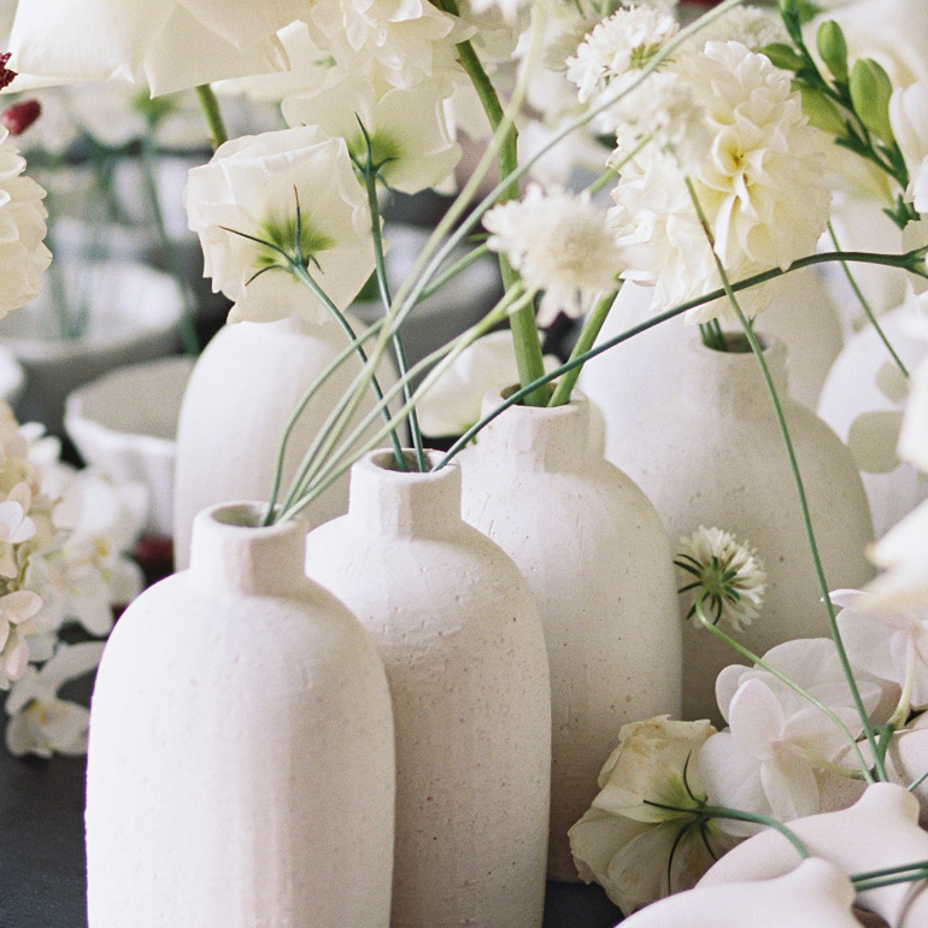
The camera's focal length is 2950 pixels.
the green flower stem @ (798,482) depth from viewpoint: 89.1 cm.
